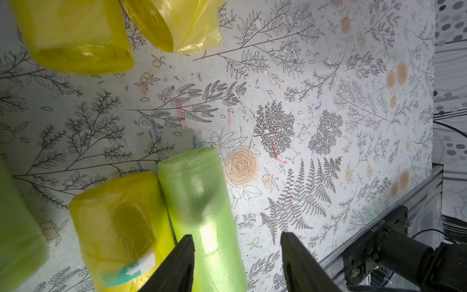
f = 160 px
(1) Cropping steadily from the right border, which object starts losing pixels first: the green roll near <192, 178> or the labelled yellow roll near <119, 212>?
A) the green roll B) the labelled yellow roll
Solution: A
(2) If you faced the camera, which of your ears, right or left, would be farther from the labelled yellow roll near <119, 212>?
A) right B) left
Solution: B
